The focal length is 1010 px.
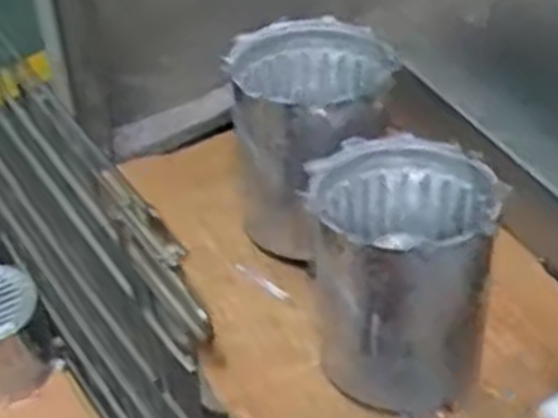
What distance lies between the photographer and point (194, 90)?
0.741 m

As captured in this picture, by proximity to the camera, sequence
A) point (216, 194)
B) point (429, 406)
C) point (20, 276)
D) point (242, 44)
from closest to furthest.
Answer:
point (429, 406)
point (242, 44)
point (216, 194)
point (20, 276)

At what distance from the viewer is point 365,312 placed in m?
0.500

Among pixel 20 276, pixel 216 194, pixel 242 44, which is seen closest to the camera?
pixel 242 44

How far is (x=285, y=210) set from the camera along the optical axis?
2.007 ft

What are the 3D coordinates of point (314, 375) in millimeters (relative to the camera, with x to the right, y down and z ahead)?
(19, 92, 566)

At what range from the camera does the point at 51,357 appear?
1001mm

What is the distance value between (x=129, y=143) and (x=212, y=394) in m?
0.237

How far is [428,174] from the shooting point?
549 mm

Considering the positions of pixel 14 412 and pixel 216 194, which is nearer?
pixel 216 194

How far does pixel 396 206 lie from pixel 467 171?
0.049 m

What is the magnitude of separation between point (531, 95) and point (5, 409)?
633 millimetres

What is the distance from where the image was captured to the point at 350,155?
54.1 cm

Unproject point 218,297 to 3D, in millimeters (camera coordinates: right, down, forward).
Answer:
(-36, 53, 603)

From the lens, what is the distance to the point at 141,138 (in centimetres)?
74.0

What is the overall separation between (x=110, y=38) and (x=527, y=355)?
1.052 ft

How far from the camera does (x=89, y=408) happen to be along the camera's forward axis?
1004 millimetres

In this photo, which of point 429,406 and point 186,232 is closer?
point 429,406

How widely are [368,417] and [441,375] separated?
45 millimetres

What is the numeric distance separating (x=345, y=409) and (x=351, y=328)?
59 millimetres

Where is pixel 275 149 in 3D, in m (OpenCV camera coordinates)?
(-0.002, -0.034, 0.574)

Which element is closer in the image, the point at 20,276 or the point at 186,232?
the point at 186,232

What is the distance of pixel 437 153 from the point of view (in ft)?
1.765
